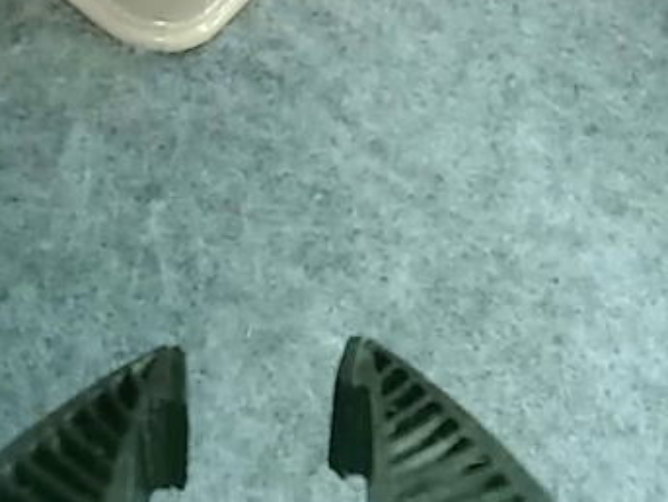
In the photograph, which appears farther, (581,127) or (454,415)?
(581,127)

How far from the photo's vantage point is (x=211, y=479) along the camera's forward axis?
0.17 meters

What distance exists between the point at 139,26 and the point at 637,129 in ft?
0.44

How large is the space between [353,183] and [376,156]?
0.01m

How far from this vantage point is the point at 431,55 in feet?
0.75

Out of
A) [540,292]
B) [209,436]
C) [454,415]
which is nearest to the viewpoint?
[454,415]

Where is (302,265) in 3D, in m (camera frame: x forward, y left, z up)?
(0.194, 0.007, -0.003)

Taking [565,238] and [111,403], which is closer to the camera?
[111,403]

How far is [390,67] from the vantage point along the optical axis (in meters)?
0.22

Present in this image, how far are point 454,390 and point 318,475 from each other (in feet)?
0.12

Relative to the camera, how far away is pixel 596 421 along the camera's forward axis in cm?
20.2

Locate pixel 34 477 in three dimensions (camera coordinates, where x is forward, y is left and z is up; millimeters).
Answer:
(99, 34, -26)

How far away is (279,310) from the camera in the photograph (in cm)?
18.8

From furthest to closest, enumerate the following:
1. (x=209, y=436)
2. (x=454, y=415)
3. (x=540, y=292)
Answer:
(x=540, y=292) → (x=209, y=436) → (x=454, y=415)

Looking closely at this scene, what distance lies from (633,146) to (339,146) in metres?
0.08

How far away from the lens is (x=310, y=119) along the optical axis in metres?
0.21

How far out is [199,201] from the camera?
0.19 meters

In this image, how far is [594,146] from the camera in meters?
0.23

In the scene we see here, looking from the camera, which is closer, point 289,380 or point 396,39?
point 289,380

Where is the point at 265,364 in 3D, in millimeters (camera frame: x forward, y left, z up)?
(183, 14, -24)

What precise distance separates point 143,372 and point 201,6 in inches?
4.25

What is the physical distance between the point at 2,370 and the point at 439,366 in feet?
0.30

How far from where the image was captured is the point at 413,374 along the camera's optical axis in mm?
115
